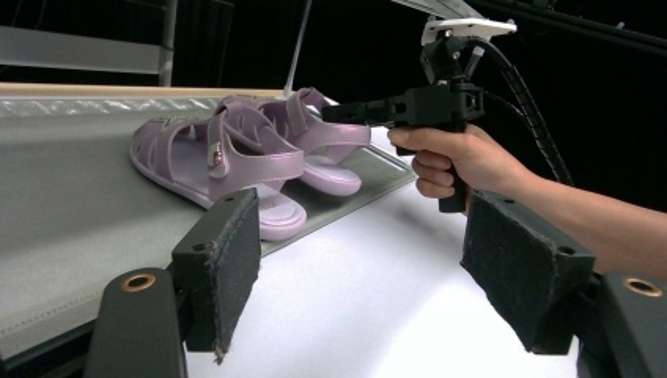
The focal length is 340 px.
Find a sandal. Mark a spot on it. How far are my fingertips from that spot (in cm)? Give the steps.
Where the fingertips would meet: pixel (364, 208), depth ~ 11.2 cm
Sandal: pixel (187, 155), depth ~ 28.5 cm
Forward = object depth - fingertip depth = 28.5 - 11.2 = 17.3 cm
Right of the fingertips ~ -13.1 cm
Down from the fingertips ~ -3.5 cm
Total distance = sqrt(forward**2 + right**2 + down**2) = sqrt(17.3**2 + (-13.1)**2 + (-3.5)**2) = 22.0 cm
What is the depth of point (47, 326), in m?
0.15
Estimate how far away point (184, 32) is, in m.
1.88
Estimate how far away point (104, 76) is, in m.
1.70
